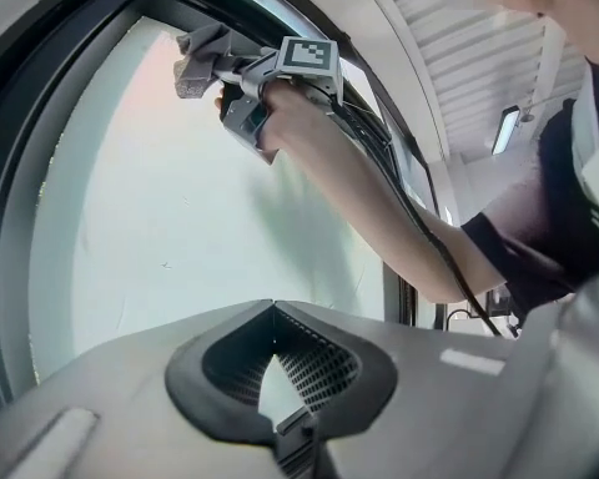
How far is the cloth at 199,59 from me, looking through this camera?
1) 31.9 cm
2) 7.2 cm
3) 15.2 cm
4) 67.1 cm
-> 3) 15.2 cm
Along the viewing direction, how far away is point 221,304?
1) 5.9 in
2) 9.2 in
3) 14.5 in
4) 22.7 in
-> 2) 9.2 in
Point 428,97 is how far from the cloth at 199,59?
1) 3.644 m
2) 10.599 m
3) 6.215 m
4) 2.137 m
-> 4) 2.137 m
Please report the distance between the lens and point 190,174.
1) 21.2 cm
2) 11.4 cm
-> 1) 21.2 cm
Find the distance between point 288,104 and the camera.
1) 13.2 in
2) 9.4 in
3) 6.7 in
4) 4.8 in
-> 3) 6.7 in
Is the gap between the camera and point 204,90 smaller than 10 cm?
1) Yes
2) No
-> 2) No
